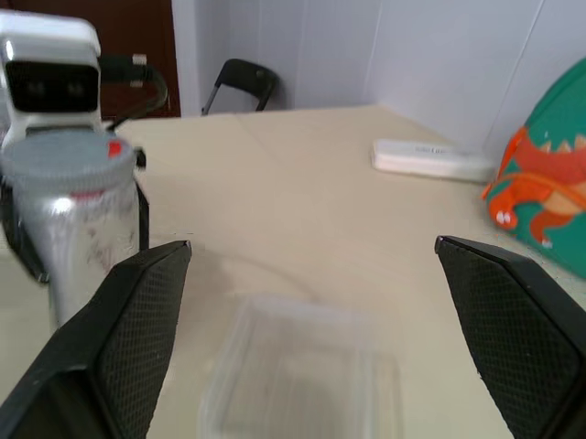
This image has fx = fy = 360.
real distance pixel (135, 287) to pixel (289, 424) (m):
0.223
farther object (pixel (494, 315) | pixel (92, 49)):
pixel (92, 49)
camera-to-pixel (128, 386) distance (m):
0.063
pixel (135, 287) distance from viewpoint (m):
0.068
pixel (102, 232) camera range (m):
0.167
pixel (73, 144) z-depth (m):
0.167
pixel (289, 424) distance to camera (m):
0.245
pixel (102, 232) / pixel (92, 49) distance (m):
0.100
